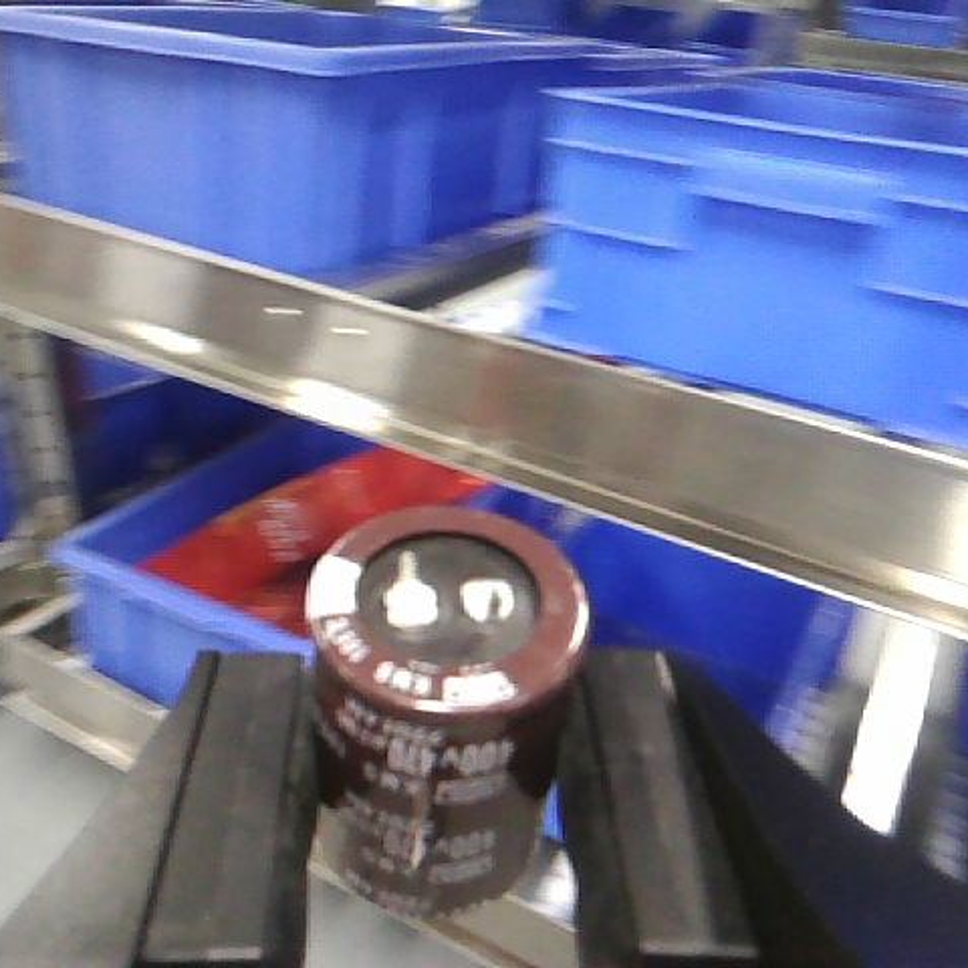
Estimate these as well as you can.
Give your best guess for how wide the dark maroon cylindrical capacitor is. Answer in a sentence.
The physical width of the dark maroon cylindrical capacitor comes out to 1.0 inches.
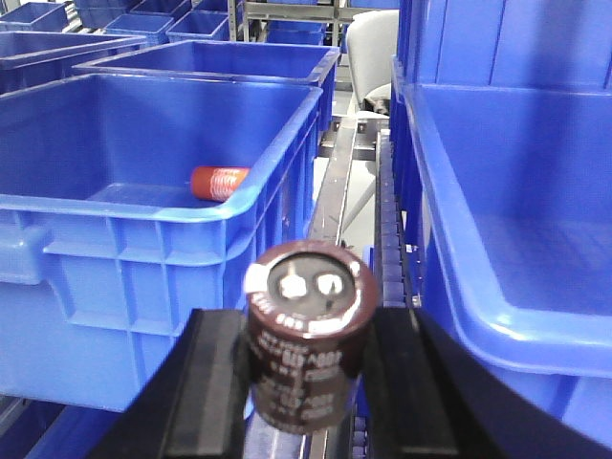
Give your best guess for how wide the dark brown cylindrical capacitor is. Answer in a sentence.
The physical width of the dark brown cylindrical capacitor comes out to 0.9 inches.
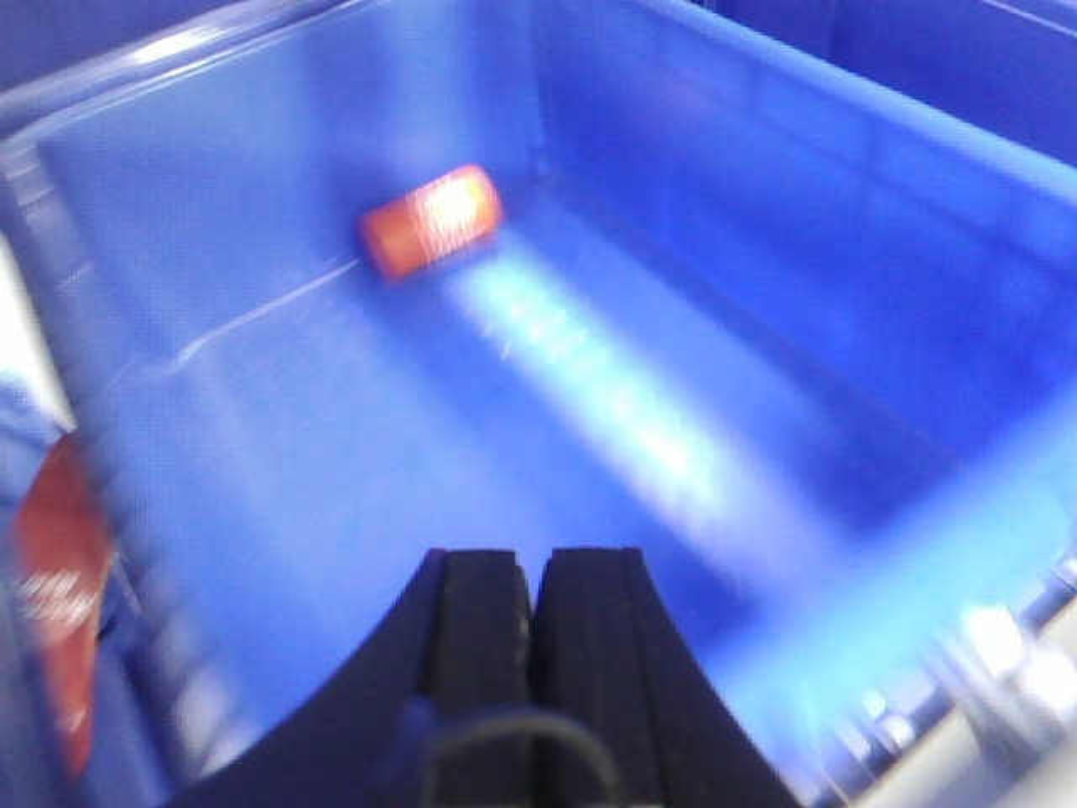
Give your best guess for how wide the orange-red cylinder is. Answer in a sentence.
The physical width of the orange-red cylinder comes out to 1.9 inches.
